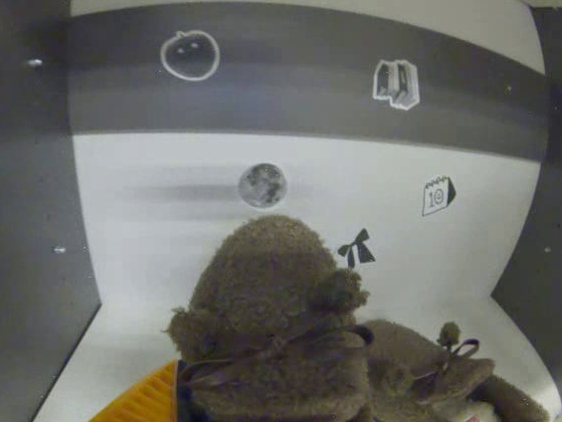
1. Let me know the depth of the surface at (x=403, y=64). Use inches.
Approximately 9.3 inches
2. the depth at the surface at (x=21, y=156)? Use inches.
Approximately 6.0 inches
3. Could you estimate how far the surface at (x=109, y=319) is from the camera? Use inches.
Approximately 11.0 inches
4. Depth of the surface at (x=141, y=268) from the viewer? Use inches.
Approximately 11.2 inches
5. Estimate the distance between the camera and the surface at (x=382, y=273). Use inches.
Approximately 12.9 inches
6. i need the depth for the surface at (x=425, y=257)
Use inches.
Approximately 13.0 inches
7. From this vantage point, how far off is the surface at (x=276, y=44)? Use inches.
Approximately 8.6 inches
